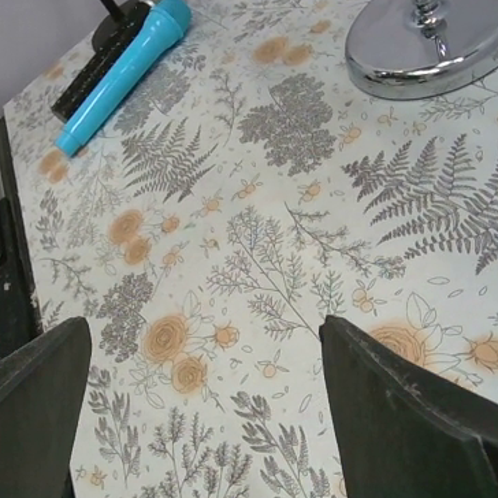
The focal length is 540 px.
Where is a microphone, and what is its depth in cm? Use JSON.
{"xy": [168, 19], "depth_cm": 63.7}
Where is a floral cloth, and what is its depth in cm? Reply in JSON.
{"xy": [253, 200], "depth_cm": 44.8}
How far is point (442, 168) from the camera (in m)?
0.370
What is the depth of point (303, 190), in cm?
42.6
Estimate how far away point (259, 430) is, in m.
0.336
